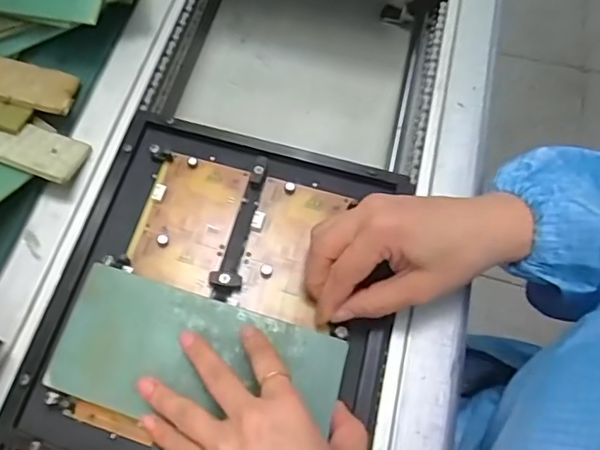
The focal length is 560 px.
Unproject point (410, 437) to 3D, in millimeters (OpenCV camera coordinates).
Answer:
(66, 132, 382)

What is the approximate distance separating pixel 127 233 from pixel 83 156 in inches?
2.86

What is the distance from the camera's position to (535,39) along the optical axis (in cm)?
156.0

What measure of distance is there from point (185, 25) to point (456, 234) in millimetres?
323

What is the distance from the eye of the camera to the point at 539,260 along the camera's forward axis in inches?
14.85

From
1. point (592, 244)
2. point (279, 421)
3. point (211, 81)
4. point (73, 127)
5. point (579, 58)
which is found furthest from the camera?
point (579, 58)

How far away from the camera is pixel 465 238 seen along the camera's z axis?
36.3 centimetres

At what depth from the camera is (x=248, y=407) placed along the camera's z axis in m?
0.313

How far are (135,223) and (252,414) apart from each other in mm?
185

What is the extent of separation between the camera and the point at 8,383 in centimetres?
36.3

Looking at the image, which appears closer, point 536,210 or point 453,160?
point 536,210

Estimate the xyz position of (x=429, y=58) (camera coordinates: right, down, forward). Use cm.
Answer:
(11.7, -15.5, 53.0)

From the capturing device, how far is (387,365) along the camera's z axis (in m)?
0.401

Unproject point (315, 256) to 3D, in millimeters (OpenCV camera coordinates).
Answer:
(9, 20, 387)

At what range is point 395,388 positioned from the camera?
0.395 metres

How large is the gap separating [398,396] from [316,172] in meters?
0.171

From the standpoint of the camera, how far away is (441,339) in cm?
40.6

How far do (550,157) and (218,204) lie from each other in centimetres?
23.2

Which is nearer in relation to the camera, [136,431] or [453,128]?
[136,431]

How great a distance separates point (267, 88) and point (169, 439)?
390mm

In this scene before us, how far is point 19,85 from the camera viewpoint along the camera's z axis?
1.392 ft

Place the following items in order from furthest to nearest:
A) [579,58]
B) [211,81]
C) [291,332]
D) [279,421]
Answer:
[579,58], [211,81], [291,332], [279,421]
